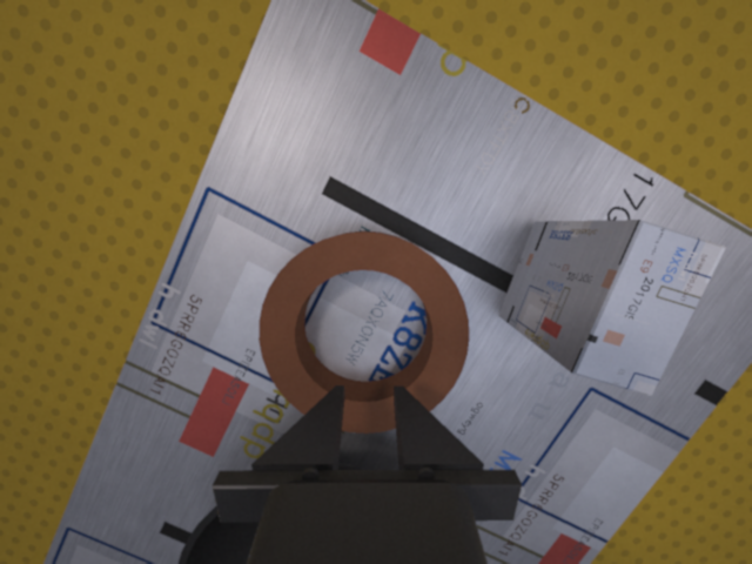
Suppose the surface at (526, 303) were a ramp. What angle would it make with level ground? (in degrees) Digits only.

90

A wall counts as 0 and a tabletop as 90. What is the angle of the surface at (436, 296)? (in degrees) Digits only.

90

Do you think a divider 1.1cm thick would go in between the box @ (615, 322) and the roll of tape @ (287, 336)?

Yes

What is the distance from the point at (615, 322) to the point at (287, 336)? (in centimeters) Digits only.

14.9

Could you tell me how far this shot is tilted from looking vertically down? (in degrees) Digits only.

10

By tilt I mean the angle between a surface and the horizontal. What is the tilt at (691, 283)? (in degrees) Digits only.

0

